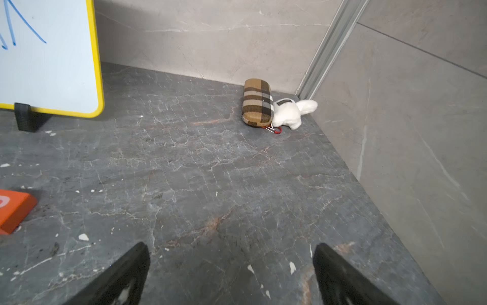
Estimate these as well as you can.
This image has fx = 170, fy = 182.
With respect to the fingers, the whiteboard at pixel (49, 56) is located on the left.
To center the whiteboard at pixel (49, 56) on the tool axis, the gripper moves 21.5 centimetres left and 9.3 centimetres up.
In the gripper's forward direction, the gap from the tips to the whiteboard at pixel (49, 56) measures 15.7 centimetres.
